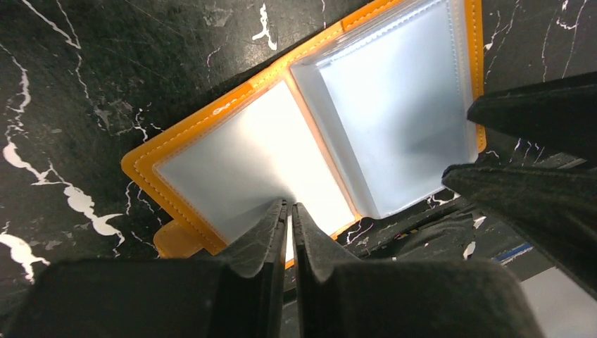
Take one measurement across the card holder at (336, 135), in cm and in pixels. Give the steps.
Real size ≈ 17.7 cm
Edges: (155, 242), (481, 51)
Apparent size = √((481 - 155)² + (242 - 51)²) = 378 px
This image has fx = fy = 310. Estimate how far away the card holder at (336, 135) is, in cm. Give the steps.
Distance from the camera = focal length × real size / apparent size = 310 × 17.7 / 378 = 14.5 cm
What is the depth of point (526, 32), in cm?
15.1
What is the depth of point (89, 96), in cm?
10.6
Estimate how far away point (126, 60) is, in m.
0.104
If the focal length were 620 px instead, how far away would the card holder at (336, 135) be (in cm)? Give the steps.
Distance from the camera = focal length × real size / apparent size = 620 × 17.7 / 378 = 29.0 cm
